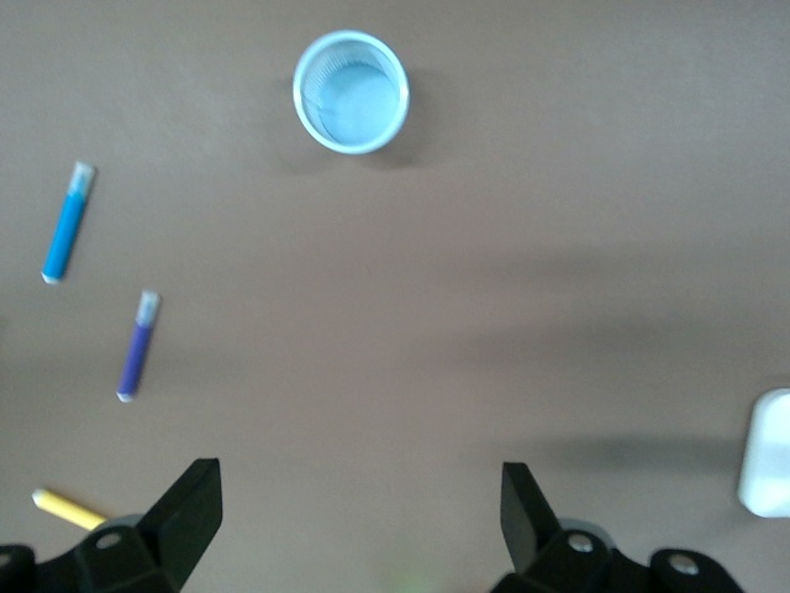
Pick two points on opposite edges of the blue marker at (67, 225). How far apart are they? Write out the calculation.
Physical span ≈ 13.4 cm
Endpoints: (49, 284), (87, 165)
Span in the image = sqrt((87 - 49)^2 + (284 - 165)^2) = 125 px
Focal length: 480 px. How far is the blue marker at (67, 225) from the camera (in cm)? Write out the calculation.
Depth = focal length * physical span / span in the image = 480 * 13.4 / 125 = 51.5 cm
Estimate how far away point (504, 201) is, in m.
0.494
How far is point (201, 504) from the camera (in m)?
0.135
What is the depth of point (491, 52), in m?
0.457
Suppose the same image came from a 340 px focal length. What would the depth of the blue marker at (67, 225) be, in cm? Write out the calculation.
Depth = focal length * physical span / span in the image = 340 * 13.4 / 125 = 36.4 cm
